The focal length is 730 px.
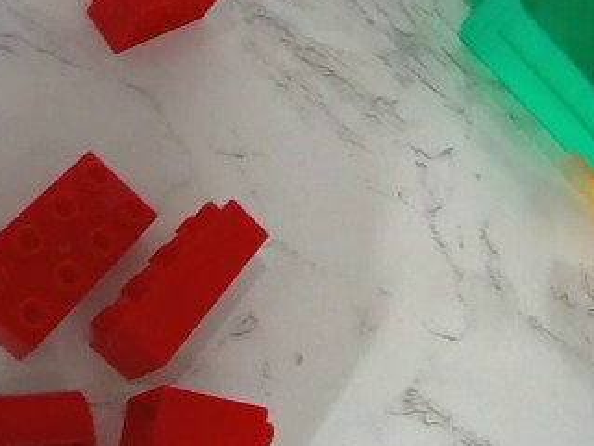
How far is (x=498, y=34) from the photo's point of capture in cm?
37.0

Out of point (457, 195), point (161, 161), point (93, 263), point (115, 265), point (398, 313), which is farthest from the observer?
point (457, 195)

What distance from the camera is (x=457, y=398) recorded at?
32.5 cm

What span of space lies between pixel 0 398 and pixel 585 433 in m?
0.29

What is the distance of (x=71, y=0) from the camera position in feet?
0.94

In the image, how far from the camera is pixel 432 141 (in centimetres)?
37.0

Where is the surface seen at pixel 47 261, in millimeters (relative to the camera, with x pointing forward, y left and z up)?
(226, 76, -12)

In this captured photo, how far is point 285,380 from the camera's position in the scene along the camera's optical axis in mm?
281

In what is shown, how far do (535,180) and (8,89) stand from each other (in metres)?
0.28

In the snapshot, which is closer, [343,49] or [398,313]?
[398,313]

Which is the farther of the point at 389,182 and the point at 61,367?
the point at 389,182

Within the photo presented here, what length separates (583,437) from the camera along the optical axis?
363mm

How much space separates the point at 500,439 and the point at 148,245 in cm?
18.8

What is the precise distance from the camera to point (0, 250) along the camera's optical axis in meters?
0.22

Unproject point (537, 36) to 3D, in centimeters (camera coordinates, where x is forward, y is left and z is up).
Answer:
(37.0, -12.3, 9.5)

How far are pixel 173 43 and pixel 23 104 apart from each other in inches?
2.73

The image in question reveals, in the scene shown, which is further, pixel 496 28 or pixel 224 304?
pixel 496 28

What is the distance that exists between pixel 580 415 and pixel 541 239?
0.318 ft

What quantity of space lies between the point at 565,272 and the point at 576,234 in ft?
0.10

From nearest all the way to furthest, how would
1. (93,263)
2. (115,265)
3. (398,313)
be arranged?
1. (93,263)
2. (115,265)
3. (398,313)

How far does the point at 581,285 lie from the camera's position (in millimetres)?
400

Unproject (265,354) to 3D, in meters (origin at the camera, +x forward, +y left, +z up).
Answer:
(0.281, 0.012, -0.051)

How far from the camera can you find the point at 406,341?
32.0 cm
